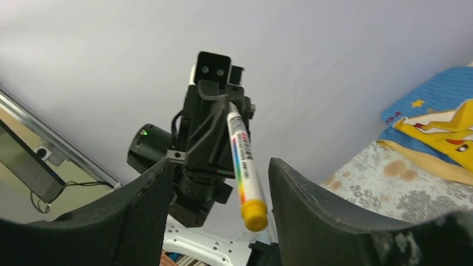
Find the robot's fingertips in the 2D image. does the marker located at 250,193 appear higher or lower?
Lower
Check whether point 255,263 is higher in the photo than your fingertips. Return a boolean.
False
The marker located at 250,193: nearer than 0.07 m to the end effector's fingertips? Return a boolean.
True
